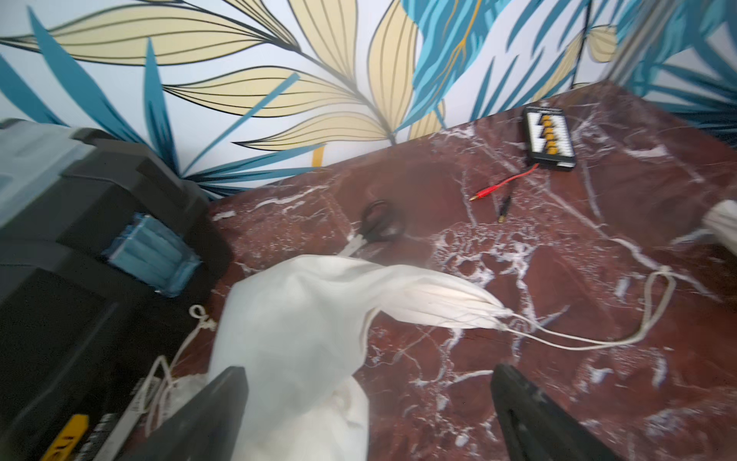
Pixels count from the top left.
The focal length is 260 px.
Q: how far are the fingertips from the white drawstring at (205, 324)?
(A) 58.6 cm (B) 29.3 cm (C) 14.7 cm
(B)
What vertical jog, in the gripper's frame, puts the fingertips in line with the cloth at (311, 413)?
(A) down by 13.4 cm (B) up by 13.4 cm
(A)
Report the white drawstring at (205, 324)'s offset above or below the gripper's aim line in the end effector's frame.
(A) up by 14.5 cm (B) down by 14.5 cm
(B)
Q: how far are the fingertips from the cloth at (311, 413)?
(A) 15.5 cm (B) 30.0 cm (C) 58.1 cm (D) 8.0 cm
(A)
